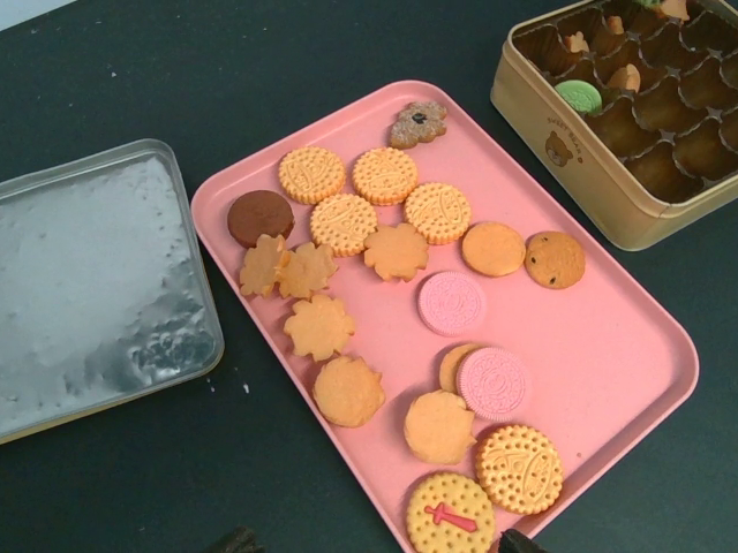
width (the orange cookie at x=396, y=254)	4.1 cm
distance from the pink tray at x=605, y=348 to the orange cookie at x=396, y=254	14.7 cm
